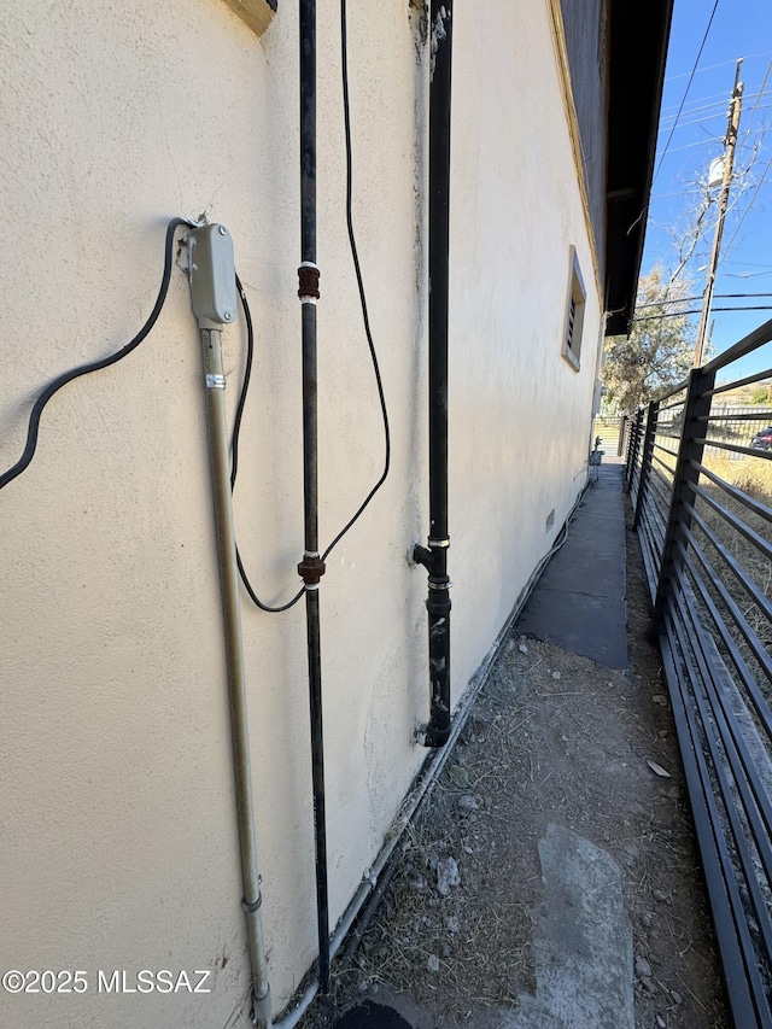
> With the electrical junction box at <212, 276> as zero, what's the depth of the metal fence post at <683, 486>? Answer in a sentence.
In this image, the metal fence post at <683, 486> is behind the electrical junction box at <212, 276> by roughly 172.7 cm.
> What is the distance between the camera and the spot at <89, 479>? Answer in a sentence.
The distance between the lens and the spot at <89, 479> is 90.4 cm.
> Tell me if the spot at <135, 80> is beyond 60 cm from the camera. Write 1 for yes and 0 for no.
1
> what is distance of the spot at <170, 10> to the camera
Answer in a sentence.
Looking through the camera, the spot at <170, 10> is about 93.5 cm away.
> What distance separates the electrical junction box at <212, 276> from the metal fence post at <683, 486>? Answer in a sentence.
The metal fence post at <683, 486> lies at a distance from the electrical junction box at <212, 276> of about 252.1 cm.
